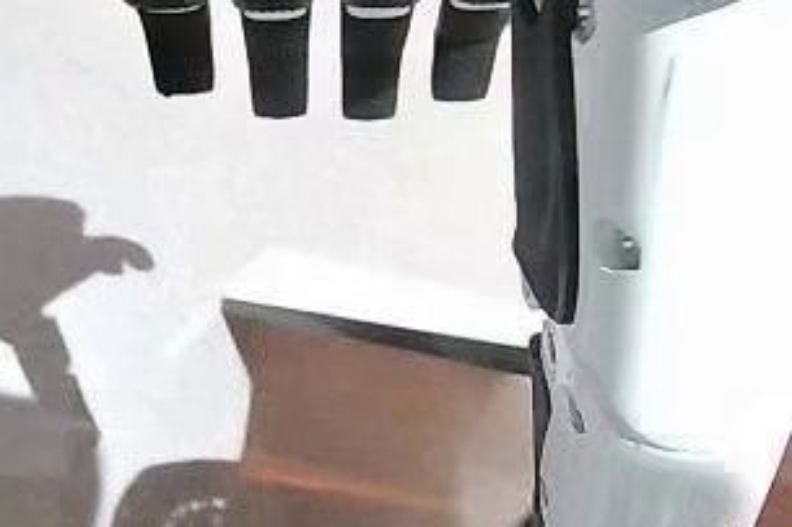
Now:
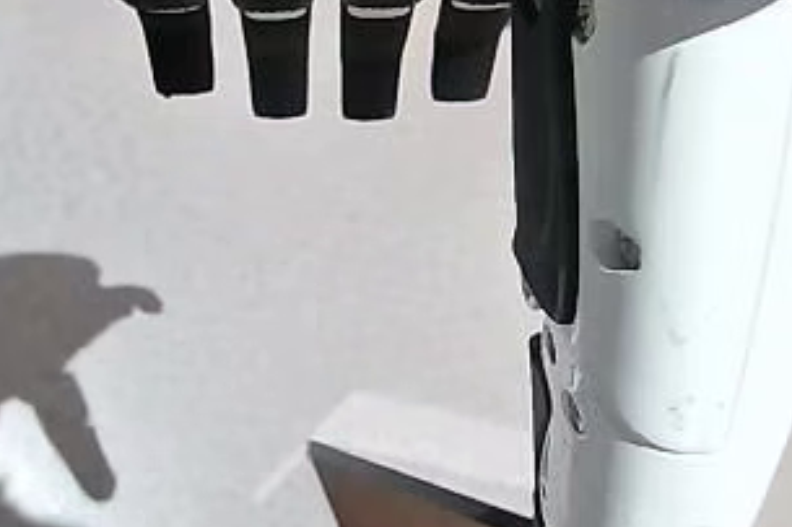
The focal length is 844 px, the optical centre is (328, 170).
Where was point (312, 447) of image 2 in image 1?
[225, 304]
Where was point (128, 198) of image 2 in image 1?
[18, 44]
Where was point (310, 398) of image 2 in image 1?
[222, 255]
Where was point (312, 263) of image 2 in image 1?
[224, 117]
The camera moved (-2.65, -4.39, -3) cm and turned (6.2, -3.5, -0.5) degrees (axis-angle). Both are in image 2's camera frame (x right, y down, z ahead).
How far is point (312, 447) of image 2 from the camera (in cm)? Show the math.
Match in image 1: (225, 304)
Lens distortion: small
Corrected for the turn = (225, 304) rotated by (-6.2, 3.5, 0.5) degrees = (274, 398)
Parallax in y = 398 - 447 = -49 px
Pixels from centre = 398 - 170 = 228 px
Depth = (focal length × move down - pixels from centre × move ahead) / parallax = (844 × (-4.39) - 228 × (-3)) / (-49) = (-3705.16 - (-684)) / (-49) = -3021.16 / (-49) = 61.7 cm
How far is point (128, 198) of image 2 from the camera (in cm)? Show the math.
Match in image 1: (18, 44)
Lens distortion: small
Corrected for the turn = (18, 44) rotated by (-6.2, 3.5, 0.5) degrees = (79, 135)
Parallax in y = 135 - 198 = -63 px
Pixels from centre = 135 - 170 = -35 px
Depth = (focal length × move down - pixels from centre × move ahead) / parallax = (844 × (-4.39) - (-35) × (-3)) / (-63) = (-3705.16 - 105) / (-63) = -3810.16 / (-63) = 60.5 cm
